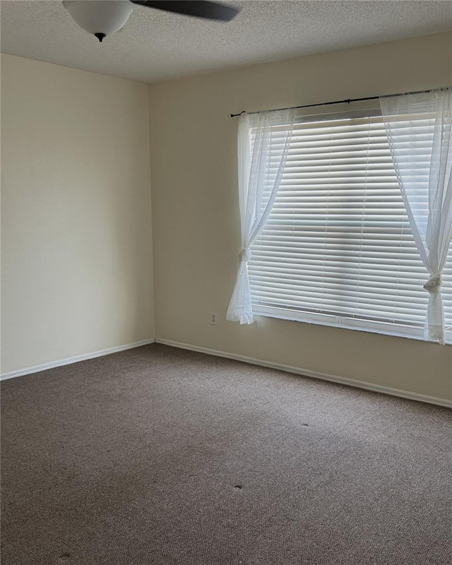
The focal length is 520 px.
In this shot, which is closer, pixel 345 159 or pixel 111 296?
pixel 345 159

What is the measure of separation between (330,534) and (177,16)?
3.21 meters

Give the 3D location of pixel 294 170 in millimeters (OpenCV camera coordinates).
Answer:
(596, -978, 4543)

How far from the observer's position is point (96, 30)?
8.46ft

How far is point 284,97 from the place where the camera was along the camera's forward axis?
4555 millimetres

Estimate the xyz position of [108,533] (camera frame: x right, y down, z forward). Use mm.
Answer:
(-553, 1180, 2443)

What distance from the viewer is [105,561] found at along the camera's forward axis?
225cm

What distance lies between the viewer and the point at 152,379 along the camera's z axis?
4.59 meters

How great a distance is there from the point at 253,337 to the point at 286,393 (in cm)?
88

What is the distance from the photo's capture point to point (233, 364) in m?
5.04

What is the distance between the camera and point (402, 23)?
3.53 meters

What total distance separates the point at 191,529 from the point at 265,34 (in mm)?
3316

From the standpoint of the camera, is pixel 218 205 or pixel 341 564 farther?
pixel 218 205

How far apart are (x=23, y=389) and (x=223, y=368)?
176 centimetres

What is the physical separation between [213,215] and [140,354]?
63.1 inches

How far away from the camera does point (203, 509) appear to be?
263cm

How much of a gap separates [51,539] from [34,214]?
3.01 meters

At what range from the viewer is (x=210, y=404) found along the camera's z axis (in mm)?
4027

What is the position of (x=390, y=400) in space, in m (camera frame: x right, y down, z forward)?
(1.30, 0.93, 4.11)

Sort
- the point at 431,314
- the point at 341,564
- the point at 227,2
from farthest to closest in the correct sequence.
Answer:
the point at 431,314, the point at 227,2, the point at 341,564

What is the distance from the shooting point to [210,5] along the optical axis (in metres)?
2.41

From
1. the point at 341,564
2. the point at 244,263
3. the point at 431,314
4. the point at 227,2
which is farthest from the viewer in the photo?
the point at 244,263

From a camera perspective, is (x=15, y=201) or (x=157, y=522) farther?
(x=15, y=201)
